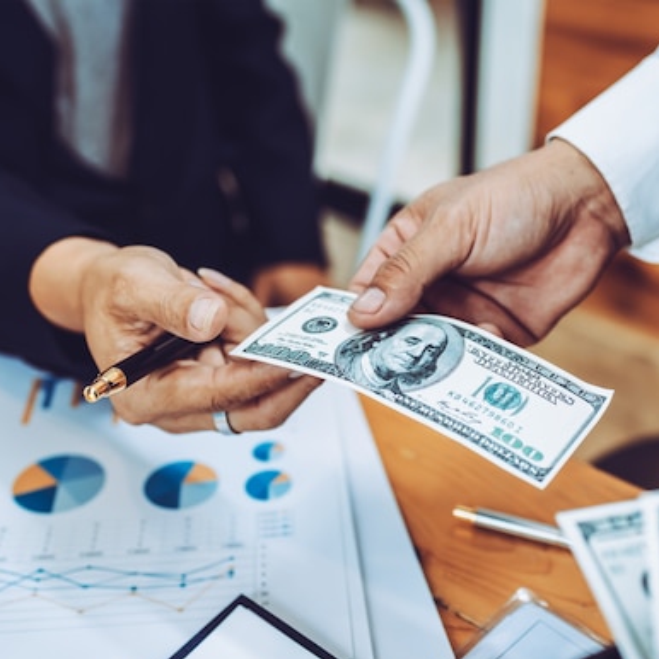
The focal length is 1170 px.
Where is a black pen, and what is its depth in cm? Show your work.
Position in the image: (140, 366)
Edges: (84, 395), (205, 344)
Apparent span = √((205 - 84)² + (395 - 344)²) = 131 px
Physical span ≈ 5.7 cm
Depth = focal length · physical span / apparent span = 1170 · 5.7 / 131 = 50.9 cm
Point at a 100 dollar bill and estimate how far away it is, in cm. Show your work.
Position in the image: (441, 379)
Edges: (270, 321), (588, 431)
Apparent span = √((588 - 270)² + (431 - 321)²) = 336 px
Physical span ≈ 14.4 cm
Depth = focal length · physical span / apparent span = 1170 · 14.4 / 336 = 50.1 cm
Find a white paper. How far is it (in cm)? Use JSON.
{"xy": [388, 559], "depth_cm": 51.9}
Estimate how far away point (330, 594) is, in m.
0.500
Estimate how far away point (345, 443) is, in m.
0.581
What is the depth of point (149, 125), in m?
0.774
